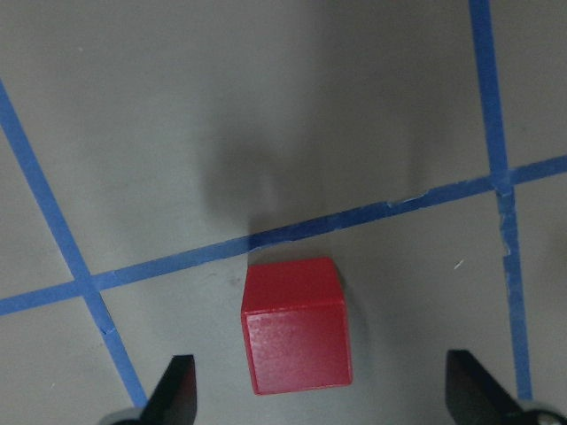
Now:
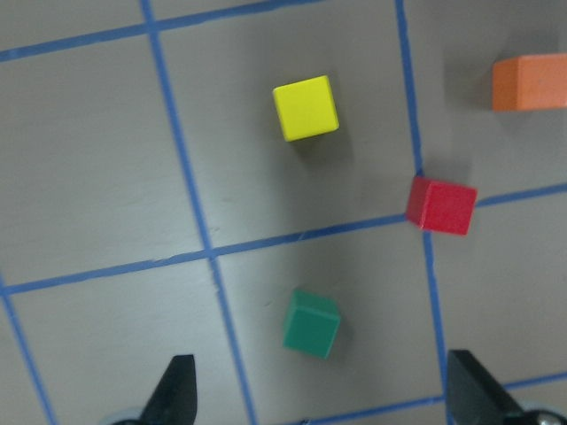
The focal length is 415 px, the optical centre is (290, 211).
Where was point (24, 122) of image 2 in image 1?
out of view
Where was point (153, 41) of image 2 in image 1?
out of view
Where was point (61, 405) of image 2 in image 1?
out of view
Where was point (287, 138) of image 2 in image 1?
out of view
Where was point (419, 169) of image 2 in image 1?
out of view
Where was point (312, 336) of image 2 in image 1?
out of view
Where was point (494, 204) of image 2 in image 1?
out of view
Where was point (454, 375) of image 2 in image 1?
on the gripper
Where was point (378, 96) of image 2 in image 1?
out of view
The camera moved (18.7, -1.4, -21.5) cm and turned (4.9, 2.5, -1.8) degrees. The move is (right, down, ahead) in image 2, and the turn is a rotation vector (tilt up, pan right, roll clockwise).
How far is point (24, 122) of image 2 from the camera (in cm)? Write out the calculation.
In image 1: out of view, so can't triangulate
Depth by eye ~ 42.9 cm
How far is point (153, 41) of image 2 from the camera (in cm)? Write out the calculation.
In image 1: out of view, so can't triangulate
Depth by eye ~ 41.2 cm
